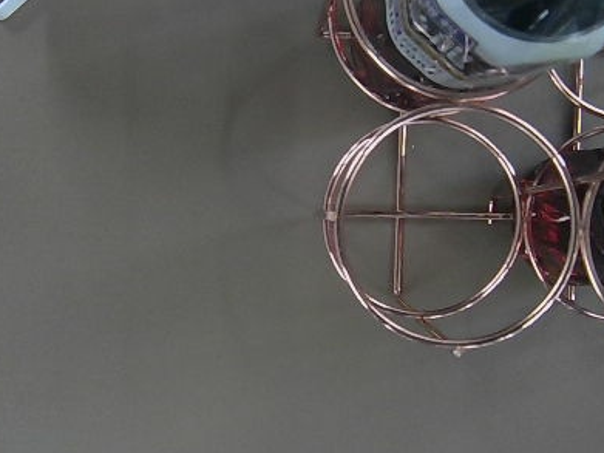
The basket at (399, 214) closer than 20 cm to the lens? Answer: nope
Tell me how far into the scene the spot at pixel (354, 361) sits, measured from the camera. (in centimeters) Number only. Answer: 37.4
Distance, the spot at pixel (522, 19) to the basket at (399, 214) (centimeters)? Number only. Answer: 17.1
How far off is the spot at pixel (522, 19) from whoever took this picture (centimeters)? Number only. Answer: 20.5
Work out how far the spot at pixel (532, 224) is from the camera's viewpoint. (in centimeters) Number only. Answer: 34.6
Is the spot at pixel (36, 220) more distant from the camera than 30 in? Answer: nope
